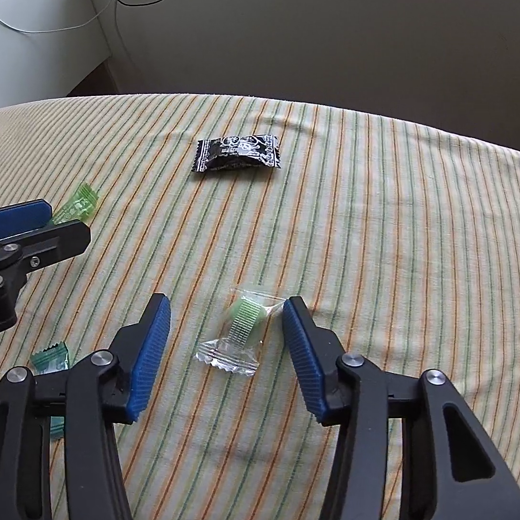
Does the right side of the frame lie nearer to the striped cloth @ column 435, row 248 than the left side does?
(1) yes
(2) no
-> 1
If you cut the picture in two and binned the half with the part of the striped cloth @ column 435, row 248, which half, left or right, did you bin?
(1) right
(2) left
-> 1
